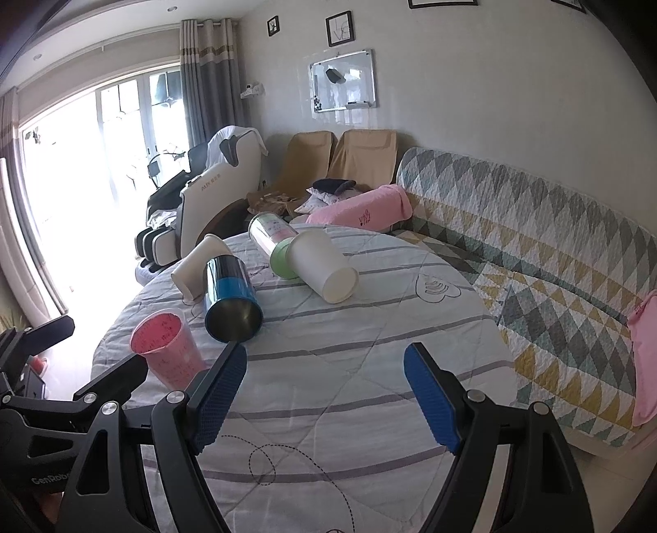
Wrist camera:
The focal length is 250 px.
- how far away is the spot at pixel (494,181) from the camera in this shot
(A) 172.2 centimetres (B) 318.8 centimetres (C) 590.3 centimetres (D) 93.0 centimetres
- (D) 93.0 centimetres
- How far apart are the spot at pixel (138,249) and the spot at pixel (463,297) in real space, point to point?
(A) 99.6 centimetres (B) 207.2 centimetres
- (B) 207.2 centimetres
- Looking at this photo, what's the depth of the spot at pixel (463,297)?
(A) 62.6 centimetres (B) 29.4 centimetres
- (B) 29.4 centimetres
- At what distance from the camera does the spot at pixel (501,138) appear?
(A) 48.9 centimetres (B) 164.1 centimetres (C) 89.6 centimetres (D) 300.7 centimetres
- (C) 89.6 centimetres
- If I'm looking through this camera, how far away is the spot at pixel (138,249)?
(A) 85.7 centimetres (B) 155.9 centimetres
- (B) 155.9 centimetres
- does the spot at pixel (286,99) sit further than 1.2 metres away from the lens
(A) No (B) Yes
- (B) Yes
